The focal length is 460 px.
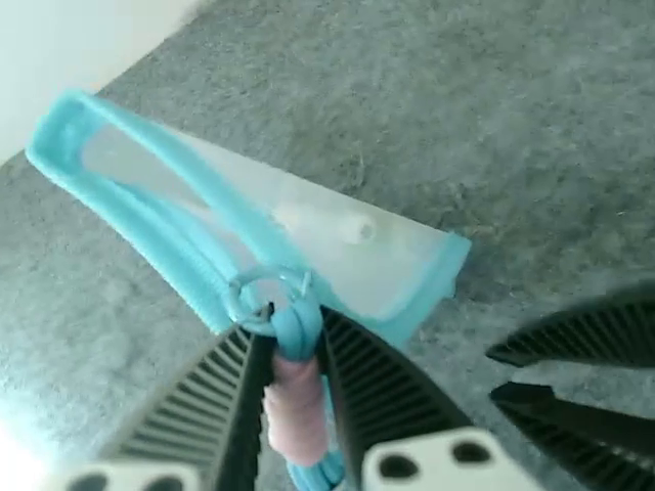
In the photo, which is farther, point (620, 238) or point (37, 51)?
point (37, 51)

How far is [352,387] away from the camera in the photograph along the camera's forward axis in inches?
3.70

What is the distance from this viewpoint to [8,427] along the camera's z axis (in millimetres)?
340

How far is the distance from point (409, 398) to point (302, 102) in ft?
0.894

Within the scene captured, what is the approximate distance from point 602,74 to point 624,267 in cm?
11.6

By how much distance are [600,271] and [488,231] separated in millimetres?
63

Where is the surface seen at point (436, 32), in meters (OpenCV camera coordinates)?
(0.073, -0.145, 0.307)

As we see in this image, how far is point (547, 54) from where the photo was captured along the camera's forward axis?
0.285m

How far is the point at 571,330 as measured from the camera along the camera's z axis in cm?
12.8

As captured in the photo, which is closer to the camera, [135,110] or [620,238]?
[620,238]

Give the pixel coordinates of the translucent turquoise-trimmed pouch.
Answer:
(338, 257)

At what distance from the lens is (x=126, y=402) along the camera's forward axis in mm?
319

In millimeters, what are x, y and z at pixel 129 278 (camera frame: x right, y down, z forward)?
(-142, 20, 335)

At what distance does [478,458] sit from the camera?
72mm

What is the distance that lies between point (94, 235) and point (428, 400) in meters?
0.329

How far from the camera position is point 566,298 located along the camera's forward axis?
0.260 metres

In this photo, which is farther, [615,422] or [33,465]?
[33,465]

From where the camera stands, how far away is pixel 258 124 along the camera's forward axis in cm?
33.0
